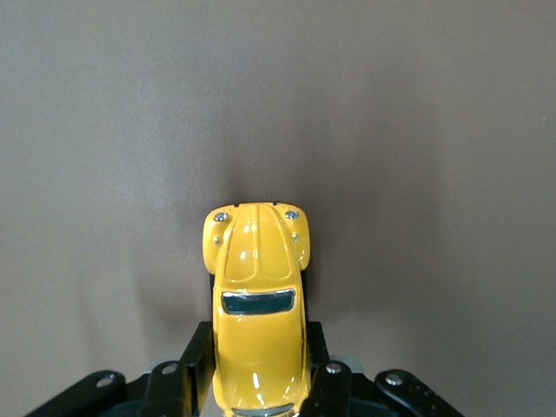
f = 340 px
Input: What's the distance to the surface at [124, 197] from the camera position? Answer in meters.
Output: ~0.15 m.
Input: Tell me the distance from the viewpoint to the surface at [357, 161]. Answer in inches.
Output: ~6 in.
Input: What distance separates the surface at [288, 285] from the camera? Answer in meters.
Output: ~0.13 m.
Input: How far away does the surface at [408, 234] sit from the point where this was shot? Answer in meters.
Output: ~0.17 m.
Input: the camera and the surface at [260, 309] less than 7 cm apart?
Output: No.
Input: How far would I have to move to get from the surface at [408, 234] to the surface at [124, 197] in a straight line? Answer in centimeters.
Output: ~14 cm.
